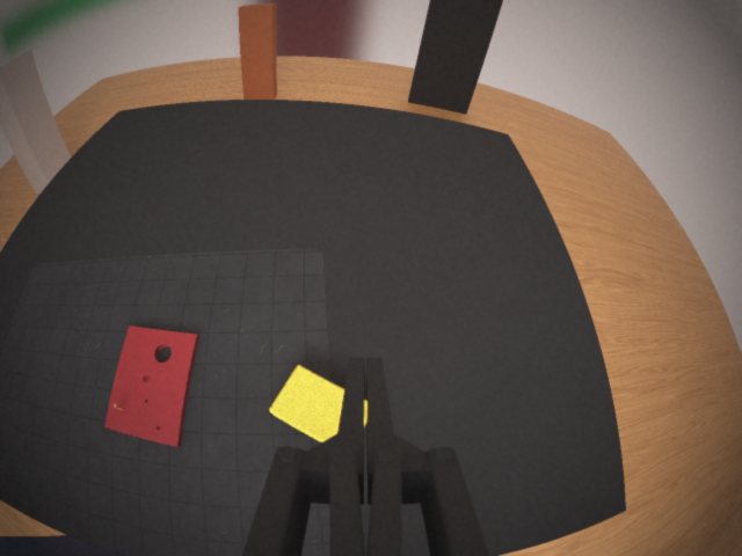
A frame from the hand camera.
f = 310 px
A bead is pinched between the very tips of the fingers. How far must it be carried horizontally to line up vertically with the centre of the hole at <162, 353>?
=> approx. 23.3 centimeters
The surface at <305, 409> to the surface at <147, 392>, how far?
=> approx. 19.3 centimeters
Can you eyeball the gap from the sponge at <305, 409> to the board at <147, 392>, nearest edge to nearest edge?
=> approx. 10.5 centimeters
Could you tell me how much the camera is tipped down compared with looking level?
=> approx. 54°
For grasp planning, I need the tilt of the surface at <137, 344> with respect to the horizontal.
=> approx. 0°
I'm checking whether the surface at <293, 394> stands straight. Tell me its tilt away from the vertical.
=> approx. 90°
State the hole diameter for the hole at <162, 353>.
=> approx. 2.5 centimeters
